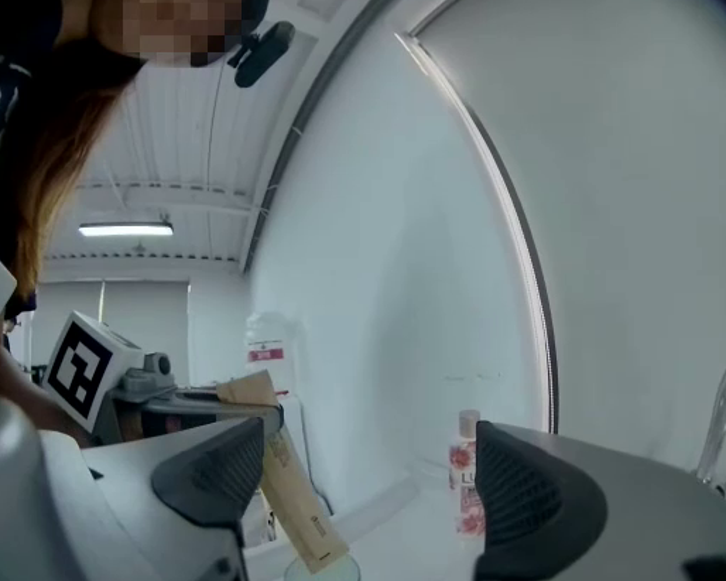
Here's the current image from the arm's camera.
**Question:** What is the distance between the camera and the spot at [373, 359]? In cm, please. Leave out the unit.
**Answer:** 60

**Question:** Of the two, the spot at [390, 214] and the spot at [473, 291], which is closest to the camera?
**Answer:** spot at [473, 291]

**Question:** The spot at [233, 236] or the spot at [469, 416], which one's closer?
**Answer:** spot at [469, 416]

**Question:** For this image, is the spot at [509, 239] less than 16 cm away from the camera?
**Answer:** No

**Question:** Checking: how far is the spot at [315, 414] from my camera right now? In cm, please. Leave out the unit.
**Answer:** 95

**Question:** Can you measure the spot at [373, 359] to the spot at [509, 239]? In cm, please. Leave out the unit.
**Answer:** 46

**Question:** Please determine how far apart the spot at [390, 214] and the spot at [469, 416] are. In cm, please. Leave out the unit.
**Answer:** 53

